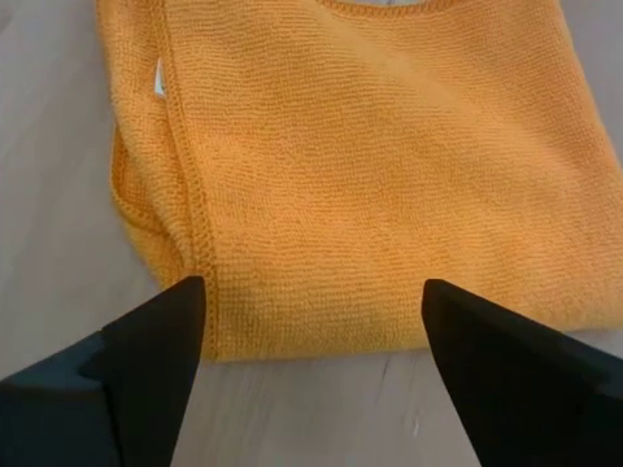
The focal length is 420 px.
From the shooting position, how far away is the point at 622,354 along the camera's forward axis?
19.3cm

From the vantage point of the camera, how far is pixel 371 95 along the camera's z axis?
16.5 cm

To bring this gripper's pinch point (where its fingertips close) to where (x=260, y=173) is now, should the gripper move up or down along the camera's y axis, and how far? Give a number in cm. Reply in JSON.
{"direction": "up", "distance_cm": 3.9}

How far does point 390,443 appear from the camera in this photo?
15.1 cm

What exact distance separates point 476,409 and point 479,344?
0.045 feet

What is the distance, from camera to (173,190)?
0.129 metres

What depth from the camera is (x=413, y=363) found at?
162 mm

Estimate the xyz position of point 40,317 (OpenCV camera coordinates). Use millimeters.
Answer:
(-86, 27, 126)

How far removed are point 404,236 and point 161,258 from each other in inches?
3.33

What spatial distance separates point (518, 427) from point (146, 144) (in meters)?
0.124

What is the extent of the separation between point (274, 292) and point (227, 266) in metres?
0.016

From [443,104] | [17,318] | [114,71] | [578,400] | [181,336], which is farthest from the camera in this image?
[443,104]

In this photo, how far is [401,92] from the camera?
170 mm

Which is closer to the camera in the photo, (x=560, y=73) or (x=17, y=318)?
(x=17, y=318)

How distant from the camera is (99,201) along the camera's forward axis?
141 mm

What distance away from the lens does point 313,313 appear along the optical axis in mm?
132

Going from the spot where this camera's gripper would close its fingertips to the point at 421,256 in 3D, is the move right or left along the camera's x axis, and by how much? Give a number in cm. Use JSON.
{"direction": "right", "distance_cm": 3.7}

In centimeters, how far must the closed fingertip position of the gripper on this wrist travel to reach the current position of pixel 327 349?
3.6

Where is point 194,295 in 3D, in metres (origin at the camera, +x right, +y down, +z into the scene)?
(-0.029, 0.015, 0.102)

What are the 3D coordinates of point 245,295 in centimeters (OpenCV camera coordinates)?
(-2.0, 1.8, 12.4)

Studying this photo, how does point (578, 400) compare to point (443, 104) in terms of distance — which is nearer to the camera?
point (578, 400)

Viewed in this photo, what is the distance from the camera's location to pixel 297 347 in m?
0.134

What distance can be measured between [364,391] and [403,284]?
0.042 meters

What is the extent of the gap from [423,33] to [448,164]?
0.066 m

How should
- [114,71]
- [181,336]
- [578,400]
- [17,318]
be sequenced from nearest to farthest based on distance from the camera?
[578,400], [181,336], [17,318], [114,71]

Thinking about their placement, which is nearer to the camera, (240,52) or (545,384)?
(545,384)

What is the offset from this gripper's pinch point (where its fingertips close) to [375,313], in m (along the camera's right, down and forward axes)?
(0.020, 0.007, 0.031)
